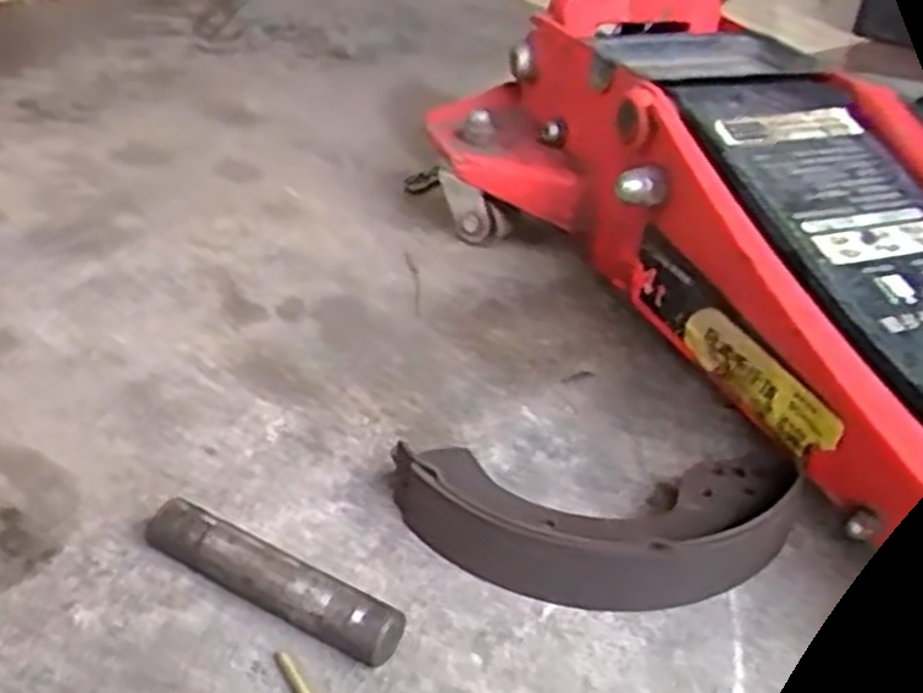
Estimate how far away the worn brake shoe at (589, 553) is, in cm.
45.9
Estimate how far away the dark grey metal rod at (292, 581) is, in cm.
42.1
